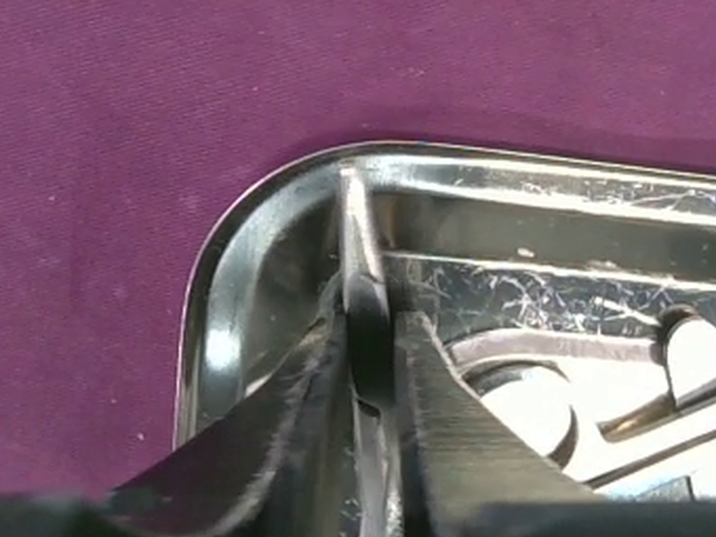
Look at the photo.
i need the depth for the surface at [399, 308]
Approximately 5.8 in.
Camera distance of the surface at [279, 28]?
That's 5.4 in.
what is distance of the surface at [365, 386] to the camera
The surface at [365, 386] sits about 5.6 in away.
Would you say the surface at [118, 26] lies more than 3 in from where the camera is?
yes
